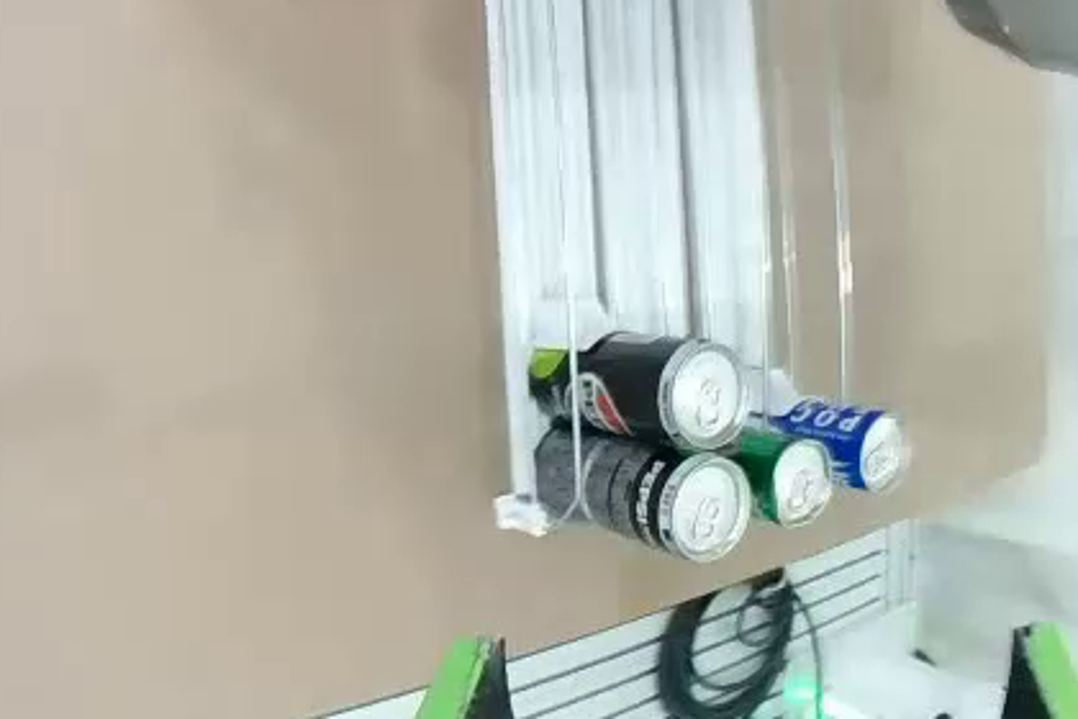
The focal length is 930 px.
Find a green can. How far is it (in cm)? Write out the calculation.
Pixel: (786, 468)
Opposite edges: (781, 435), (781, 525)
Apparent size = 525 - 435 = 90 px
Real size: about 5.0 cm
Depth = focal length * real size / apparent size = 930 * 5.0 / 90 = 51.7 cm
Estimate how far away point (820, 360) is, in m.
0.730
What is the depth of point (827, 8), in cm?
70.6
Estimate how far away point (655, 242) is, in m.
0.609
